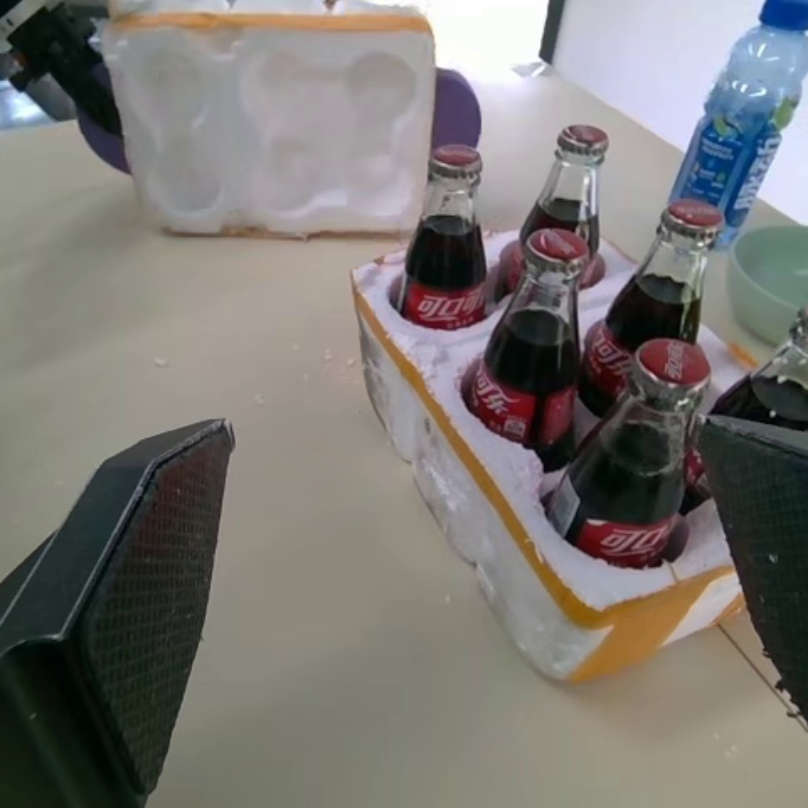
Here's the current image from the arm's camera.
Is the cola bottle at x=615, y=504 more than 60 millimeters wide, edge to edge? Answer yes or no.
no
